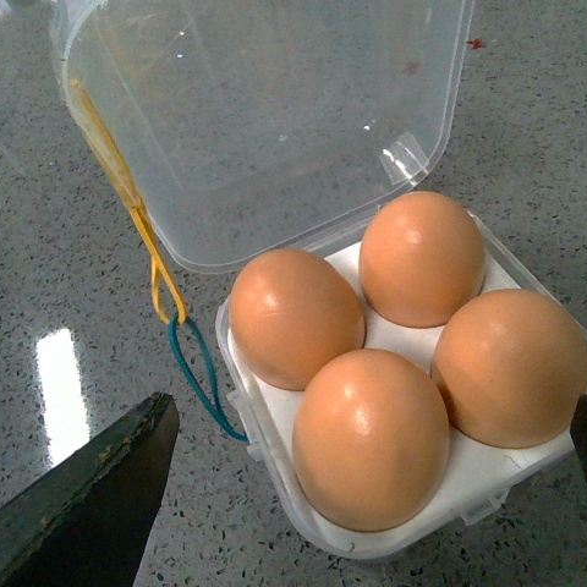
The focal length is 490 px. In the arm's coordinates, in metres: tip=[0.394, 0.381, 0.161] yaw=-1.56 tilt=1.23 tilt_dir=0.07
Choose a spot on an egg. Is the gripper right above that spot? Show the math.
Egg: pixel (373, 433)
Where the gripper would land: (369, 438)
Error right in the image: about 0.001 m
Error up in the image: about 0.002 m
Image right, in the arm's axes = (cos(yaw), sin(yaw)) = (cos(-1.56), sin(-1.56)) = (0.011, -1.000)
Image up, in the arm's axes = (-sin(yaw), cos(yaw)) = (1.000, 0.011)
Move = error right * image right + error up * image up = 0.001 * (0.011, -1.000) + 0.002 * (1.000, 0.011) = (0.002, -0.001) m
New position = tip + move = (0.394, 0.381) + (0.002, -0.001) = (0.396, 0.380) m
Distance to move = sqrt(0.002^2 + (-0.001)^2) = 0.002 m
Lined up (within 0.02 m)? 0.002 < 0.02, so yes
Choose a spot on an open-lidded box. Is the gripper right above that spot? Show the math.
Open-lidded box: pixel (491, 478)
Where the gripper would land: (369, 438)
Error right in the image: about 0.030 m
Error up in the image: about -0.001 m
Image right, in the arm's axes = (cos(yaw), sin(yaw)) = (cos(-1.56), sin(-1.56)) = (0.011, -1.000)
Image up, in the arm's axes = (-sin(yaw), cos(yaw)) = (1.000, 0.011)
Move = error right * image right + error up * image up = 0.030 * (0.011, -1.000) + (-0.001) * (1.000, 0.011) = (-0.001, -0.030) m
New position = tip + move = (0.394, 0.381) + (-0.001, -0.030) = (0.393, 0.351) m
Distance to move = sqrt((-0.001)^2 + (-0.030)^2) = 0.030 m
Lined up (within 0.02 m)? 0.030 >= 0.02, so no
